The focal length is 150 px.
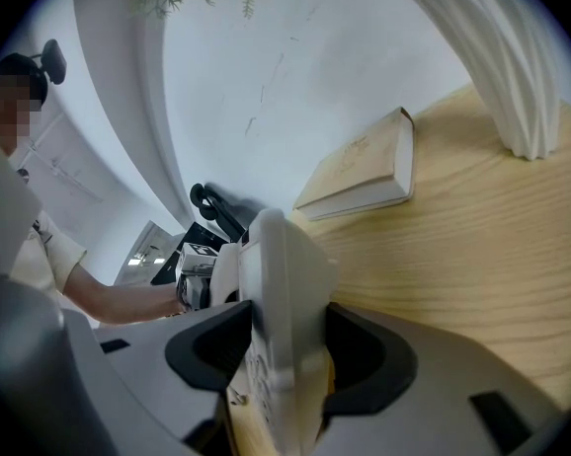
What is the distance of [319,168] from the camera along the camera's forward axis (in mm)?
316

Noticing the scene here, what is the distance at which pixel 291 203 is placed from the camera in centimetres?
59.7

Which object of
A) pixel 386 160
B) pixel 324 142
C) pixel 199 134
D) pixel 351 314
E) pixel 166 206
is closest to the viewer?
pixel 351 314

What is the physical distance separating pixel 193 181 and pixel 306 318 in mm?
1043

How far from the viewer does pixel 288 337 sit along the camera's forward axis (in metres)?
0.070

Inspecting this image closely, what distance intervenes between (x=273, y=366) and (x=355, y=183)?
18.3 cm

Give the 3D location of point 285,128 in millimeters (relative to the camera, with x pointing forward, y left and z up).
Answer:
(327, 3, 242)

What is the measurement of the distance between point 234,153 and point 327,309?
1.788 ft

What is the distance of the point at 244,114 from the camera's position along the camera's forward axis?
1.080 ft

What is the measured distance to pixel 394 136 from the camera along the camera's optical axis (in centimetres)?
13.6

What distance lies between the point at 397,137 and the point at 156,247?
263.64 inches

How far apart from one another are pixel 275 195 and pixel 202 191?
49.5 centimetres

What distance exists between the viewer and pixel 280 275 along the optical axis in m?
0.077

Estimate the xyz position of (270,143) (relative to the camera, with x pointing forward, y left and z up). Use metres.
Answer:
(0.386, 0.044, 0.236)

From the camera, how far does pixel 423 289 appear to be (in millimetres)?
82

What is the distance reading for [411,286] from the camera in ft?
0.300

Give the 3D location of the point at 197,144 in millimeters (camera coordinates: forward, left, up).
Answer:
(516, 361, 340)

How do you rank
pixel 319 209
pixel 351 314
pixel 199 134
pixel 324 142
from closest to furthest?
pixel 351 314 → pixel 319 209 → pixel 324 142 → pixel 199 134

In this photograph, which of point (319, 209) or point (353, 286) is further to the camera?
point (319, 209)

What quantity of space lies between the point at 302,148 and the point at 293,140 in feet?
0.099

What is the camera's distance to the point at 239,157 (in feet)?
1.607

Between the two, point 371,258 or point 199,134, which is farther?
point 199,134

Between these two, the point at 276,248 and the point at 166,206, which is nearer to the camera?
the point at 276,248
